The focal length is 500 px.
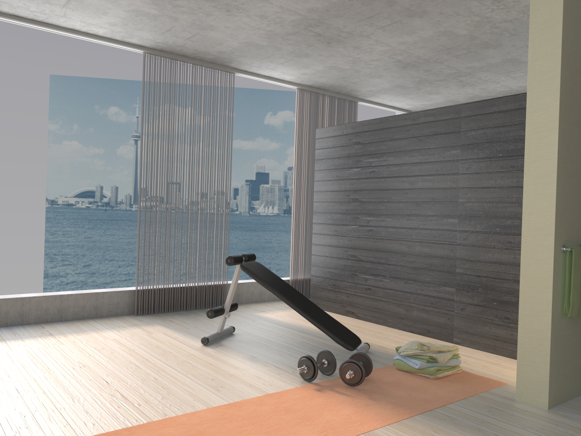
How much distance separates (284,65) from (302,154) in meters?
1.29

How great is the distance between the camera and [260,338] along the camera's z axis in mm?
4465

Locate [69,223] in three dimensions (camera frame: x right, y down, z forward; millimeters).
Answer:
(-14690, 358, 33445)

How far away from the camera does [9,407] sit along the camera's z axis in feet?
9.01

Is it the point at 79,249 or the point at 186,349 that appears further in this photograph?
the point at 79,249

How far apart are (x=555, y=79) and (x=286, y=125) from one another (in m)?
33.0

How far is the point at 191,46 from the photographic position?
16.7ft

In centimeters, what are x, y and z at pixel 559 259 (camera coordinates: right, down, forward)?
(162, 25, 302)

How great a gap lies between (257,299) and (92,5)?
3670mm

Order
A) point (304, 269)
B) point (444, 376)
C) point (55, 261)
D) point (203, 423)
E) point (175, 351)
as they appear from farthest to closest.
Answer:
point (55, 261) > point (304, 269) > point (175, 351) > point (444, 376) > point (203, 423)

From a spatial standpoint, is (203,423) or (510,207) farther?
(510,207)

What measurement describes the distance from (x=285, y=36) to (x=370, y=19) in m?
0.87

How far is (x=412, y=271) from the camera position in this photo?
487 centimetres

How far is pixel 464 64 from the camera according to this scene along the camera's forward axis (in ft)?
17.6

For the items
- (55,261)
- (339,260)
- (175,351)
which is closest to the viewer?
(175,351)

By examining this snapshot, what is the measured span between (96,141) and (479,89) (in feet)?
103

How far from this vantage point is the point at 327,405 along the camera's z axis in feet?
9.58

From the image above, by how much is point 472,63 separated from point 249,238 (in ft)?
99.5

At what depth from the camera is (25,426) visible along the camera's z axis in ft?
8.26

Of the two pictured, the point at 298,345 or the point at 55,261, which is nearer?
the point at 298,345

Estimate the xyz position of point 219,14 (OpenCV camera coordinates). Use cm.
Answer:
(-59, -171, 423)

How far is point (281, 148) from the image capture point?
3535 cm

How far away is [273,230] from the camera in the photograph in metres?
35.3
